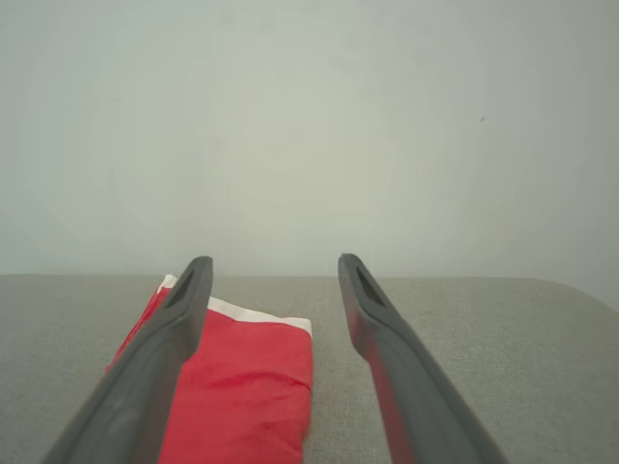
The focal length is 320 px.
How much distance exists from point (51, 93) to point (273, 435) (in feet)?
2.183

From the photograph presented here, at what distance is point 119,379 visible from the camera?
0.059m

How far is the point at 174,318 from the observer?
7.8 centimetres

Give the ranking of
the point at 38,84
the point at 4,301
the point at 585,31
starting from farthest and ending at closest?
the point at 38,84 → the point at 585,31 → the point at 4,301

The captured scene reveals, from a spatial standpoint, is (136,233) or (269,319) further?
(136,233)

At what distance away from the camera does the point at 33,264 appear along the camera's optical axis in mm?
635

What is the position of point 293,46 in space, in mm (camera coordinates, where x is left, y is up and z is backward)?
(26, 281, -487)

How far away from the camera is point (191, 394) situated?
211 mm

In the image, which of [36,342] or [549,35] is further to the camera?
[549,35]

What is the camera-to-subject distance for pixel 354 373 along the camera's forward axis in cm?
26.9

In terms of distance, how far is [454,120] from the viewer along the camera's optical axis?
1.671ft

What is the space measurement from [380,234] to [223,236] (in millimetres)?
293

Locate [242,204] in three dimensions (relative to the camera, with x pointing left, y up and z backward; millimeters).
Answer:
(124, 51, -569)

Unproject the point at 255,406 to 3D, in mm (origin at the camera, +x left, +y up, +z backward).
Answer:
(38, -121, -204)

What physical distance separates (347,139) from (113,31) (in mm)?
416

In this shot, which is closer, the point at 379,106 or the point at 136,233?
the point at 379,106

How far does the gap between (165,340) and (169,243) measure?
1.915ft

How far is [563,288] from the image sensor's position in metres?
0.439

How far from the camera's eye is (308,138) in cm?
52.7

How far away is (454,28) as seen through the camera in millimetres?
472

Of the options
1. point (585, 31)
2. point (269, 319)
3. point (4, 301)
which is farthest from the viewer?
point (585, 31)

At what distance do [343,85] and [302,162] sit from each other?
0.428 ft

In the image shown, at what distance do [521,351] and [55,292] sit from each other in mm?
579
